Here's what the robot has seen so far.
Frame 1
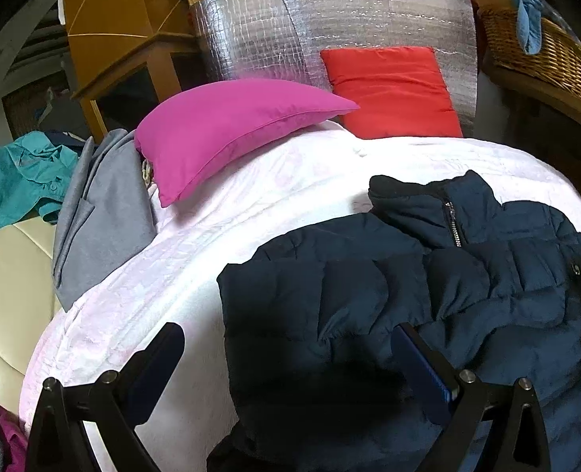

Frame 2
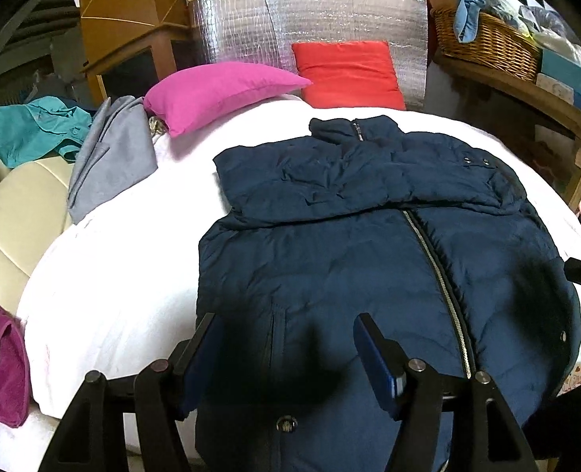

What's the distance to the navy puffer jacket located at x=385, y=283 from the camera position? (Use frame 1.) Roughly 177 mm
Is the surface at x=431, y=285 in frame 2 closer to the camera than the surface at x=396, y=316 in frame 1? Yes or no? No
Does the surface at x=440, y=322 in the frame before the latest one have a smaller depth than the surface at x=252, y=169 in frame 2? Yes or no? Yes
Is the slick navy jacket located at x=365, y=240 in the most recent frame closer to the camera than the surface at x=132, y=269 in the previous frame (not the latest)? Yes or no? Yes
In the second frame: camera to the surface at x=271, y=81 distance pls Roughly 514 mm
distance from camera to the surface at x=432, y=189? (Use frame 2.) Roughly 242 mm
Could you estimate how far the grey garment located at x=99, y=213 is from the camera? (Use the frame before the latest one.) Roughly 358 mm
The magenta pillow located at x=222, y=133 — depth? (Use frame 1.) Roughly 333 mm
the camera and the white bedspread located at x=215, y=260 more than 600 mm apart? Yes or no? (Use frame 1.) No
